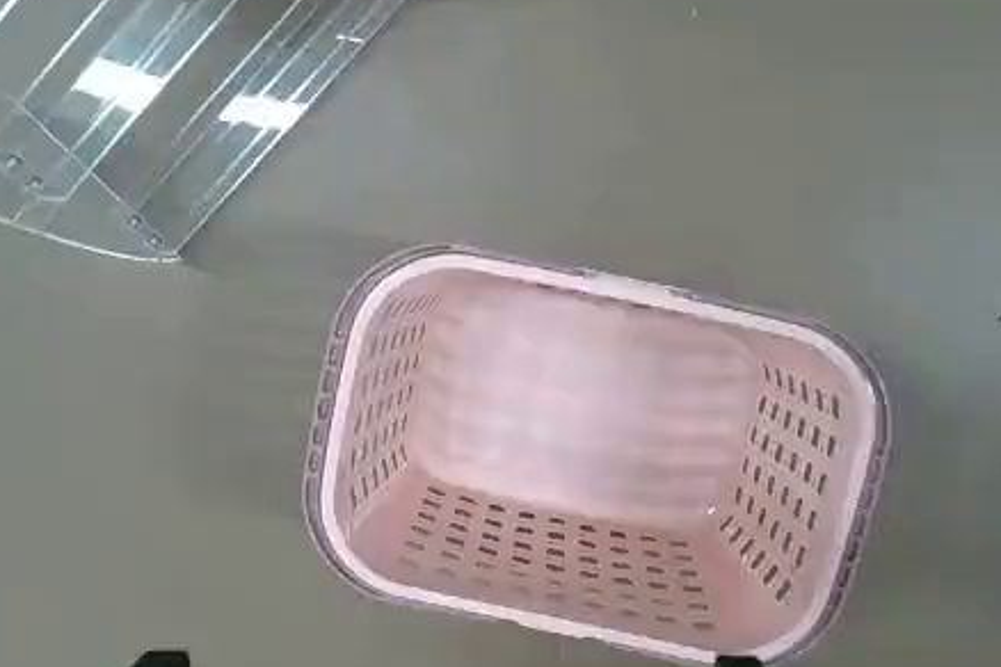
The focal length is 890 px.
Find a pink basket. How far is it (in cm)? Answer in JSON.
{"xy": [620, 460], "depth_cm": 64.7}
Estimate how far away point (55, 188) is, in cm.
63.2
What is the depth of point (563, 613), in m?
0.50
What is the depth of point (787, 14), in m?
0.60
